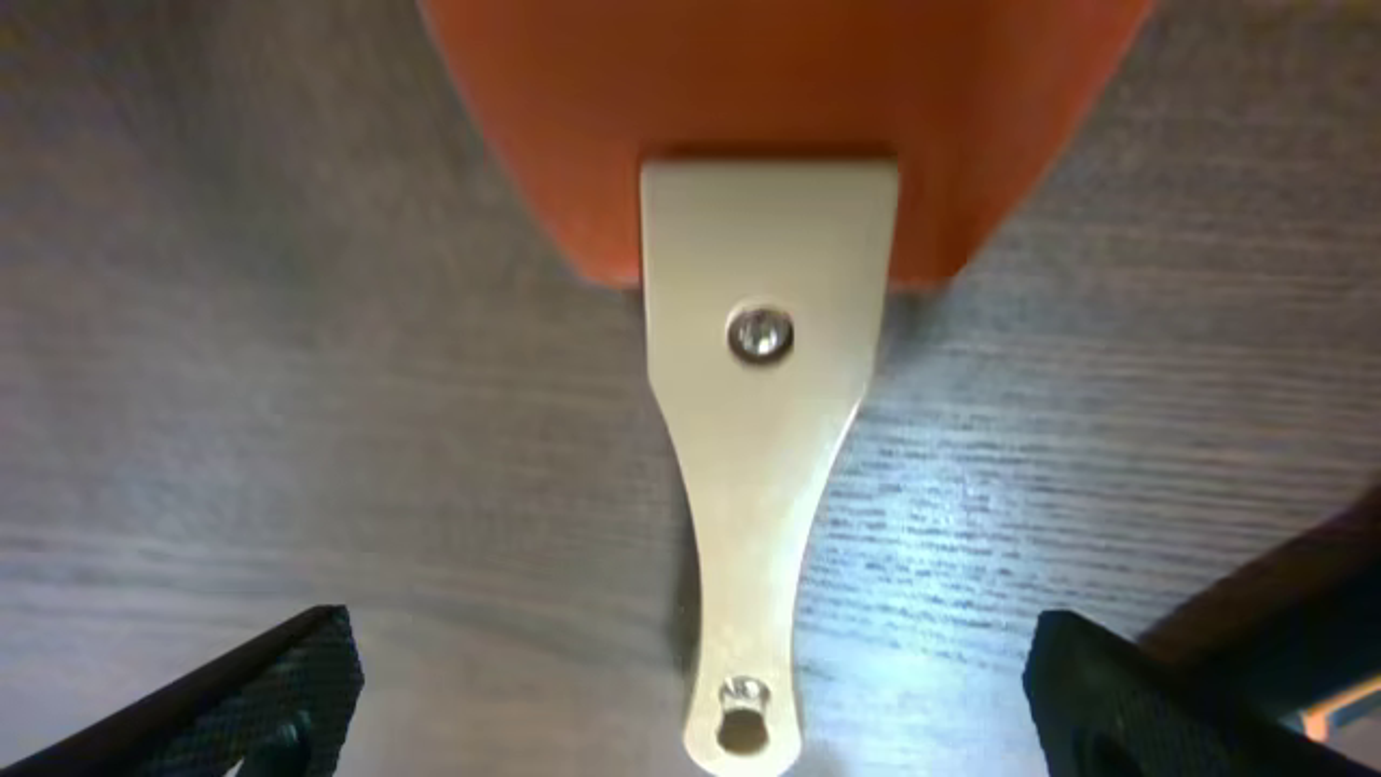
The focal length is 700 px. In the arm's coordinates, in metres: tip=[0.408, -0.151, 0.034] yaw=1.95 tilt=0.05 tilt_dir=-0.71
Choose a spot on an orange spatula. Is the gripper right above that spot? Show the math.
Orange spatula: pixel (773, 154)
Spot straight below the gripper: (690, 526)
Error right in the image ≈ 0.010 m
Error up in the image ≈ 0.061 m
Image right, in the arm's axes = (cos(yaw), sin(yaw)) = (cos(1.95), sin(1.95)) = (-0.370, 0.929)
Image up, in the arm's axes = (-sin(yaw), cos(yaw)) = (-0.929, -0.370)
Move = error right × image right + error up × image up = 0.010 × (-0.370, 0.929) + 0.061 × (-0.929, -0.370) = (-0.060, -0.013) m
Goal = tip + move = (0.408, -0.151) + (-0.060, -0.013) = (0.348, -0.164) m
Distance to move = √((-0.060)² + (-0.013)²) = 0.061 m
Lined up (within 0.02 m)? 0.061 ≥ 0.02, so no
